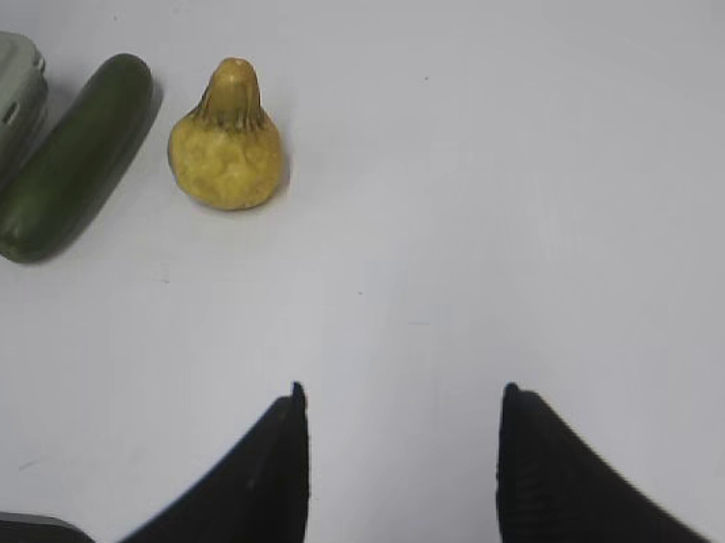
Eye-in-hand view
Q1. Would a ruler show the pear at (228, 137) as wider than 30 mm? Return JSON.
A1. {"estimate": true}

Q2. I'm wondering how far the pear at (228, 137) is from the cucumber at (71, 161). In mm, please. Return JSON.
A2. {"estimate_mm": 97}

